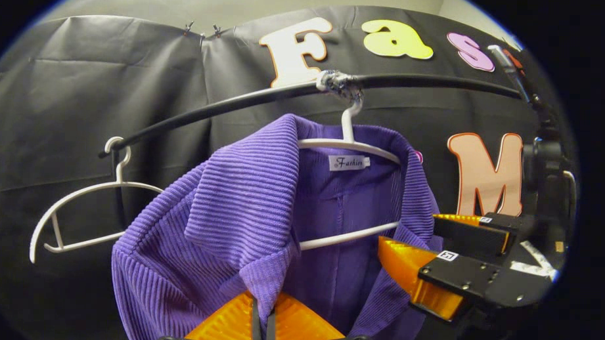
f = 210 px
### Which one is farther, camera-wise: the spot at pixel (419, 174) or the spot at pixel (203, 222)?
The spot at pixel (419, 174).

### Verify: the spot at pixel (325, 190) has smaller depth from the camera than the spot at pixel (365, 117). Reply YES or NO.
YES.

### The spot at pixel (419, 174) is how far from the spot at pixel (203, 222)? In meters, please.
Around 0.206 metres.

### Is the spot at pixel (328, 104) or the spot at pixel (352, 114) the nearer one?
The spot at pixel (352, 114).

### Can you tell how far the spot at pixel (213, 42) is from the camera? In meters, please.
Around 0.725 metres.

